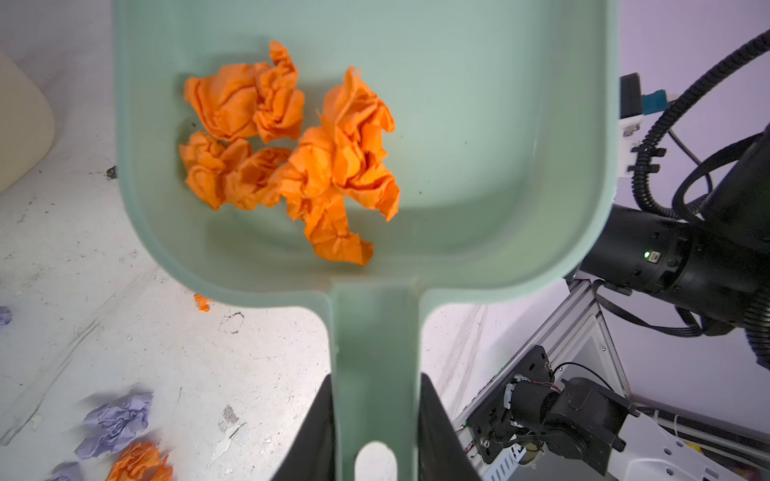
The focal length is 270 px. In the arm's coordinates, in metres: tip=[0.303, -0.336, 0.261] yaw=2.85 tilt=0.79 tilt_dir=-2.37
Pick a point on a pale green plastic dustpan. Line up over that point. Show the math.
Pale green plastic dustpan: at (499, 124)
Where the gripper would land: (375, 393)
Offset right in the picture ≈ 0.037 m
Offset up in the picture ≈ 0.088 m
Picture right, in the arm's axes = (cos(yaw), sin(yaw)) = (cos(2.85), sin(2.85)) = (-0.958, 0.287)
Picture up, in the arm's axes = (-sin(yaw), cos(yaw)) = (-0.287, -0.958)
Move = offset right × picture right + offset up × picture up = 0.037 × (-0.958, 0.287) + 0.088 × (-0.287, -0.958) = (-0.061, -0.074) m
Goal = tip + move = (0.303, -0.336) + (-0.061, -0.074) = (0.242, -0.410) m
Length of the move = √((-0.061)² + (-0.074)²) = 0.096 m
Lined up already (within 0.02 m)? 0.096 ≥ 0.02, so no
